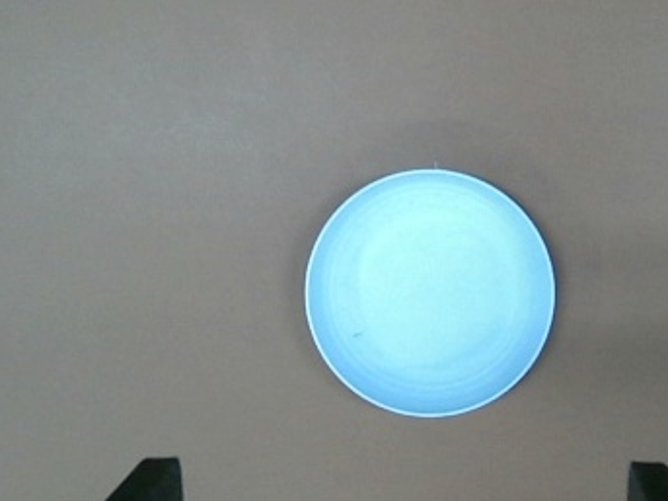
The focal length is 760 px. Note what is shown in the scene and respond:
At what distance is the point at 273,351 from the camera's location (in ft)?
2.132

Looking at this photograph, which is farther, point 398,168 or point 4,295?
point 4,295

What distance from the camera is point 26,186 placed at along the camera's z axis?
0.668 meters

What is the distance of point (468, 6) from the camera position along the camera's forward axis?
59.6cm

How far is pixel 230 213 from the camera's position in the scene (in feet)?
2.110

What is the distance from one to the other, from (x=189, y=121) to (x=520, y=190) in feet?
0.910

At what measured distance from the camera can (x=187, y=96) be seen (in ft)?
2.097

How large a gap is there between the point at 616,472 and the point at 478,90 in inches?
13.40

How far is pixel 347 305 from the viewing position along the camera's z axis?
0.626m

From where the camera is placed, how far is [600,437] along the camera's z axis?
61.4 cm

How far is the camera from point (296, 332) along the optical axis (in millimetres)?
645

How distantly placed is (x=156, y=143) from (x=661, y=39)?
42.2 cm

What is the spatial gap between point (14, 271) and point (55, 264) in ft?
0.116

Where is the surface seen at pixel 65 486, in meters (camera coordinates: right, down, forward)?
(-0.225, 0.200, 0.691)

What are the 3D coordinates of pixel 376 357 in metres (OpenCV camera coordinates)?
(0.037, 0.088, 0.629)

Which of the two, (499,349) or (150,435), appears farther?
(150,435)

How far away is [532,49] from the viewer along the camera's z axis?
0.591 m

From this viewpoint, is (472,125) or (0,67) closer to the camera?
(472,125)

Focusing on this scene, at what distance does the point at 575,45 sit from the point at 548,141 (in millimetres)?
81

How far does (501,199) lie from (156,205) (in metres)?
0.284

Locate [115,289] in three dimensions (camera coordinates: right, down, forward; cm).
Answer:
(-17.8, 3.2, 66.5)
